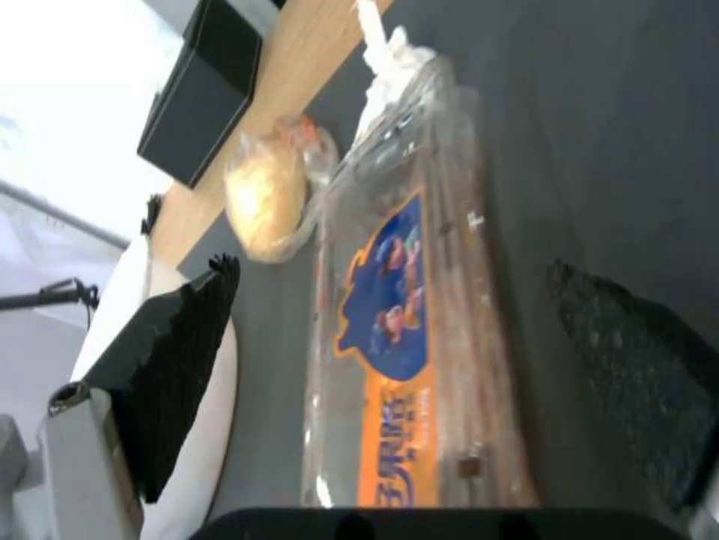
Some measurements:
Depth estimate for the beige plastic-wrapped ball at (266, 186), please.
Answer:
27.3 cm, roughly.
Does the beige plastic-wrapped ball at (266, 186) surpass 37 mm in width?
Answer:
Yes.
